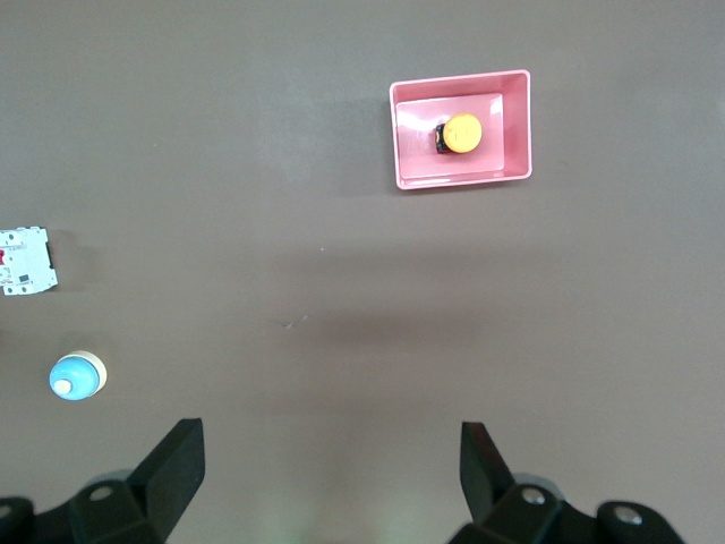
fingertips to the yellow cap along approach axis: 30.1 cm
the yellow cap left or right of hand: right
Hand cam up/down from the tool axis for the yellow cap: up
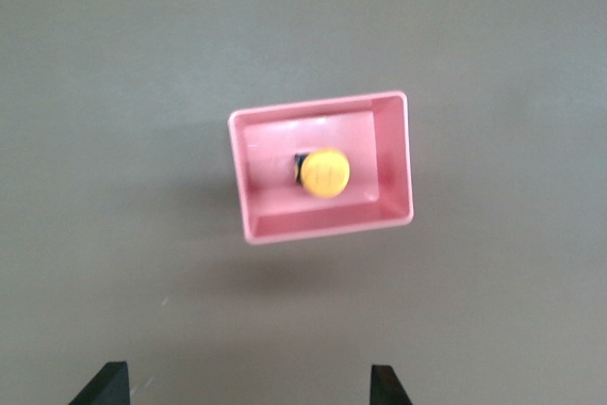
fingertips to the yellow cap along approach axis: 17.6 cm
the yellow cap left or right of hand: right
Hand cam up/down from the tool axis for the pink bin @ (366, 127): up
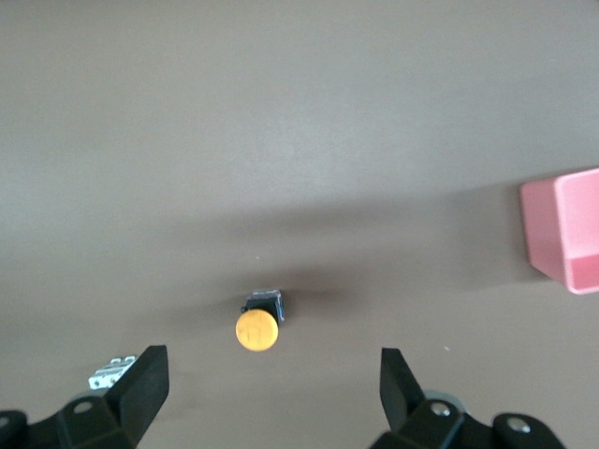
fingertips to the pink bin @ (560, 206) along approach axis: 16.3 cm
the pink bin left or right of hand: right
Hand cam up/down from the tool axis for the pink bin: up
